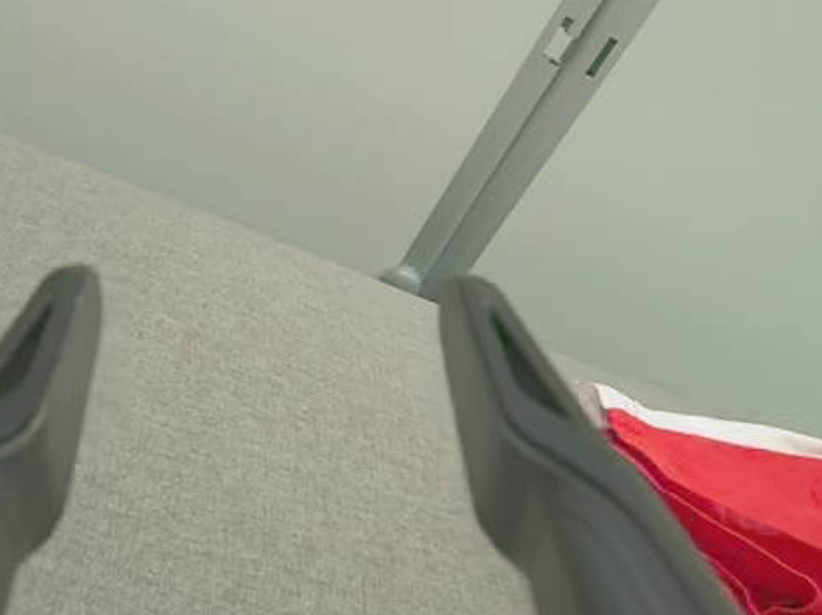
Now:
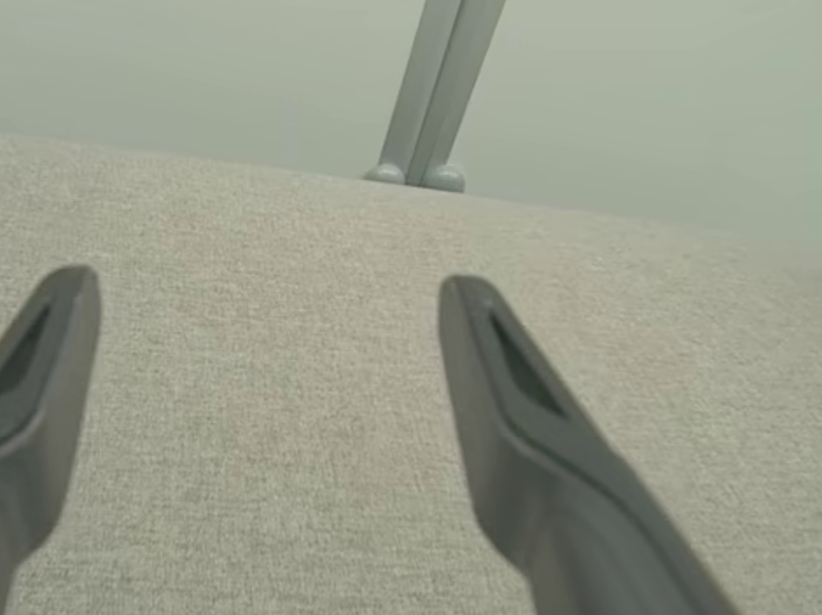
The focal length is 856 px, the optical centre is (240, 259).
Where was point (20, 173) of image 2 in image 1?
[95, 214]
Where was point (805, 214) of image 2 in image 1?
[785, 408]
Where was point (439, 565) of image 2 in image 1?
out of view
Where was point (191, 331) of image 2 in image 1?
[242, 419]
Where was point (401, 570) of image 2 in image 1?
out of view
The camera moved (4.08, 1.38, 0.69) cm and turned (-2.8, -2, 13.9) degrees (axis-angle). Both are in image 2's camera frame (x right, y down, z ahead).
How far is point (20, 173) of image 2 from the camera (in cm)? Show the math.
Match in image 1: (95, 214)
Lens distortion: small
With the camera's turn undone = (95, 214) rotated by (2.8, 2, -13.9) degrees = (113, 205)
Shift in x = 113 - 20 = 93 px
Pixels from centre = 113 - 240 = -127 px
Depth = (focal length * move right - pixels from centre * move ahead) / shift = (856 * 4.08 - (-127) * 0.69) / 93 = (3492.48 - (-87.63)) / 93 = 3580.11 / 93 = 38.5 cm
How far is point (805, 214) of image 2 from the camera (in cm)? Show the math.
Match in image 1: (785, 408)
Lens distortion: too large to triangulate
Estimated depth ~ 82.7 cm
